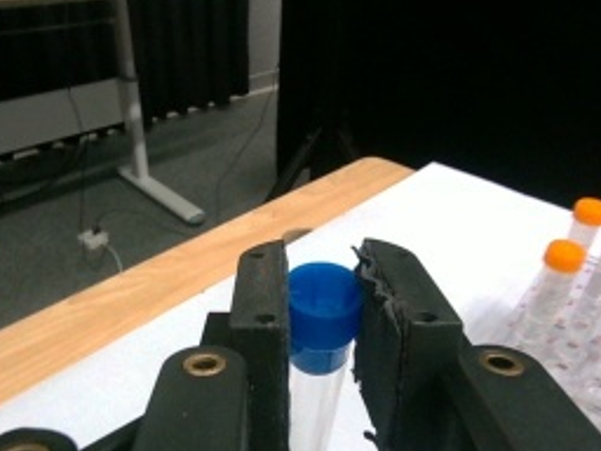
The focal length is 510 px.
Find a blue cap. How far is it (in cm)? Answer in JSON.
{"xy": [325, 290], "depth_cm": 9.5}
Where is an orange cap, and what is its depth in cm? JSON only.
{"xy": [562, 252], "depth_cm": 30.0}
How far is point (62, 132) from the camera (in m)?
1.685
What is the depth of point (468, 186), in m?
0.630
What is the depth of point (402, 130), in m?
1.351
